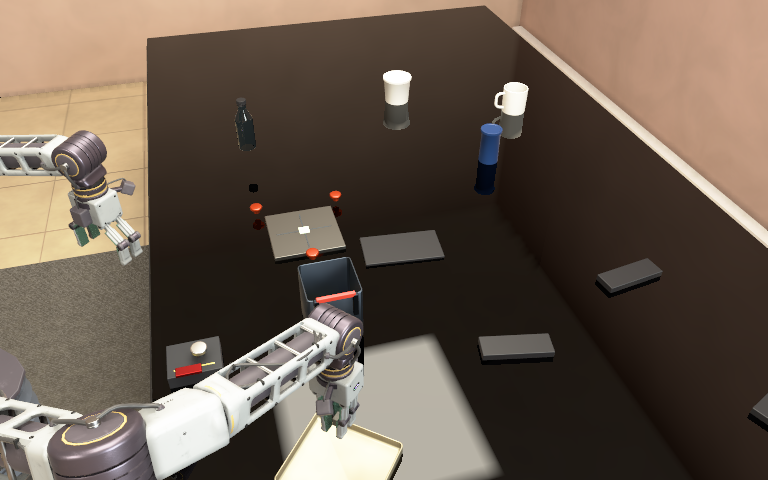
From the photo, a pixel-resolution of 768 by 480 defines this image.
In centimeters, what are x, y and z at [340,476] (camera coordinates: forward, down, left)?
(128.5, 46.5, 8.6)

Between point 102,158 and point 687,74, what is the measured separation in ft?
9.620

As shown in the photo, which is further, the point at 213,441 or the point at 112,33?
the point at 112,33

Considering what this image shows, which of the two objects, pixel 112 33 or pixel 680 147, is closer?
pixel 680 147

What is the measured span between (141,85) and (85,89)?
0.350 m

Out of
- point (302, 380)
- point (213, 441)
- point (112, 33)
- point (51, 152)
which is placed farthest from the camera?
point (112, 33)

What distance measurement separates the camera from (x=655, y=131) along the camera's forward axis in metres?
3.556

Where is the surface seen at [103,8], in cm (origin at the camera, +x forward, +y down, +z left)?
(399.8, -141.5, 171.5)

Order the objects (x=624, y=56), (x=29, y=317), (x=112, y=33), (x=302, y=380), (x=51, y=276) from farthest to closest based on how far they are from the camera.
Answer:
(x=112, y=33), (x=624, y=56), (x=51, y=276), (x=29, y=317), (x=302, y=380)

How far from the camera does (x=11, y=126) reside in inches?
151.99

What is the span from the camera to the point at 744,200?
3.026 meters

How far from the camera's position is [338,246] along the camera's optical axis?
1.827 m

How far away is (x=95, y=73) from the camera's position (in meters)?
4.220

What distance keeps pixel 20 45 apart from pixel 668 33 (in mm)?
3731

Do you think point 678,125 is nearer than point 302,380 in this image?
No

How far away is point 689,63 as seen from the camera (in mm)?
3219

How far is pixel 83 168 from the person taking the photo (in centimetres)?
120.6

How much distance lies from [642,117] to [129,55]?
10.403 ft

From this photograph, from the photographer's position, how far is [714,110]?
122.51 inches

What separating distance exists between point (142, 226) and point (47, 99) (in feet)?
5.343

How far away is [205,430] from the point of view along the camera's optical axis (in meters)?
0.796

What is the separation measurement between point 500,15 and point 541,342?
148.01 inches

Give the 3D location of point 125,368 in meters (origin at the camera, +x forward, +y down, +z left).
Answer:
(2.424, 0.476, 0.958)
